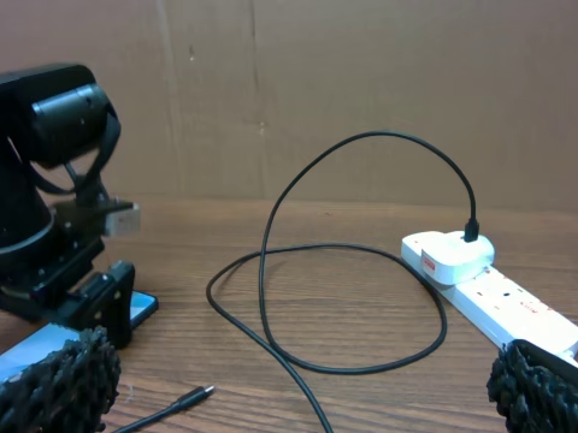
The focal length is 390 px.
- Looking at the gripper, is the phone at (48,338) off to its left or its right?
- Left.
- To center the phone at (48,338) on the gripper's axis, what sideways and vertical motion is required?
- 24.4 centimeters left / 17.9 centimeters down.
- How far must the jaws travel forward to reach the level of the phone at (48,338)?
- 20.1 centimeters.
